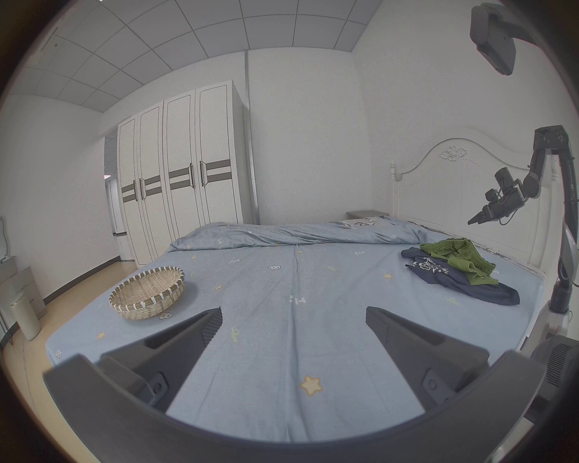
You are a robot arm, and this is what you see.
Nearer to camera: point (343, 300), or point (290, 221)? Answer: Point (343, 300) is the nearer one.
What is the depth value of point (316, 211)? Answer: Point (316, 211) sits about 196cm away.
Checking: how far is point (316, 211) from point (343, 300)? Answer: About 163cm.
